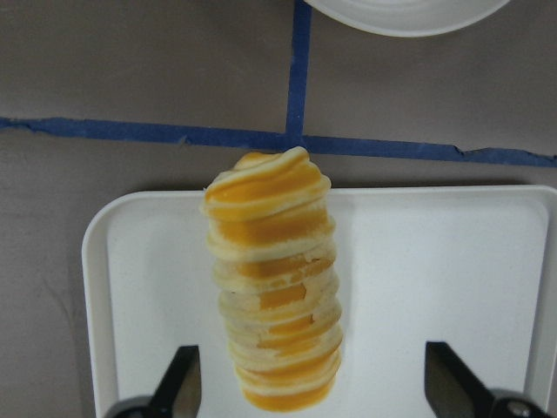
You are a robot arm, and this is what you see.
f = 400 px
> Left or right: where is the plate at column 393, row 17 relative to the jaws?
right
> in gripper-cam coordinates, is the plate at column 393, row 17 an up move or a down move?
up
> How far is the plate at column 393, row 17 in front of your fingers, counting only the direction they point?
7.4 centimeters
